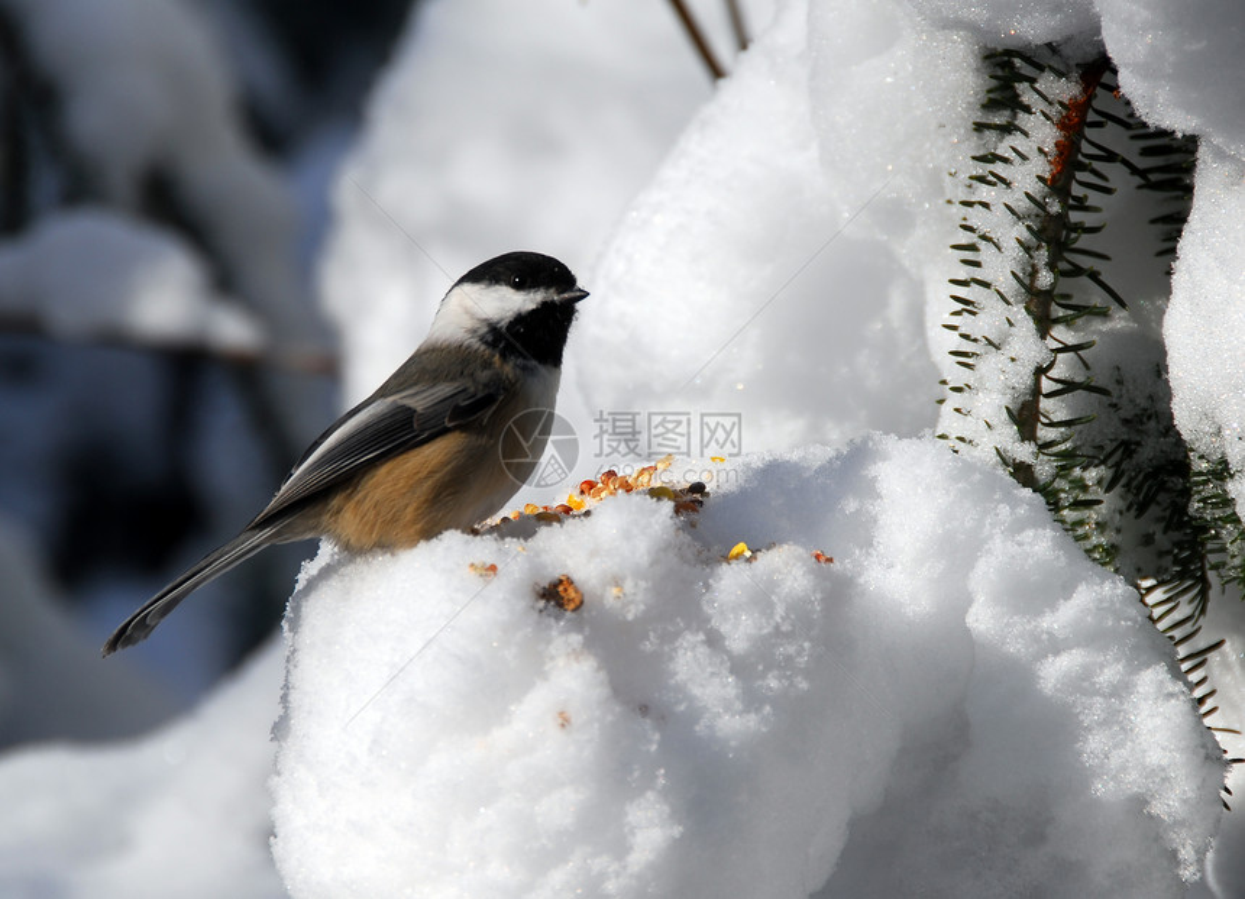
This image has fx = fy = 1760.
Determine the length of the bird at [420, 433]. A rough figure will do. 12 centimeters, roughly.
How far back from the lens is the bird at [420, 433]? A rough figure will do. Somewhere near 36 centimeters.
